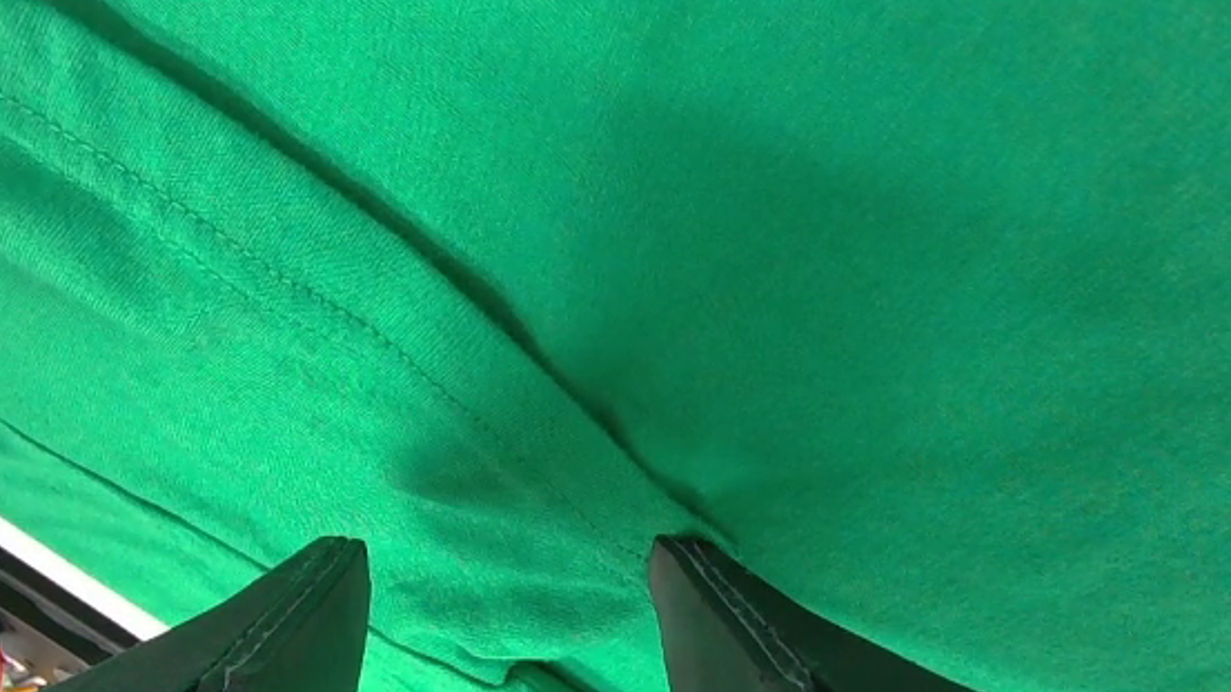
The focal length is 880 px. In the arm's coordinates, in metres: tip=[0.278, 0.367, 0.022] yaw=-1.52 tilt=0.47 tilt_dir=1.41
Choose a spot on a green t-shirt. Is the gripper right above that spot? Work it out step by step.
Green t-shirt: pixel (501, 243)
Going straight down, the gripper lands at: (519, 506)
Offset right in the picture ≈ -0.005 m
Offset up in the picture ≈ 0.050 m
Picture right, in the arm's axes = (cos(yaw), sin(yaw)) = (cos(-1.52), sin(-1.52)) = (0.051, -0.999)
Picture up, in the arm's axes = (-sin(yaw), cos(yaw)) = (0.999, 0.051)
Move = offset right × picture right + offset up × picture up = -0.005 × (0.051, -0.999) + 0.050 × (0.999, 0.051) = (0.050, 0.008) m
Target = tip + move = (0.278, 0.367) + (0.050, 0.008) = (0.328, 0.375) m
Length of the move = √(0.050² + 0.008²) = 0.051 m
Lined up (within 0.02 m)? 0.051 ≥ 0.02, so no
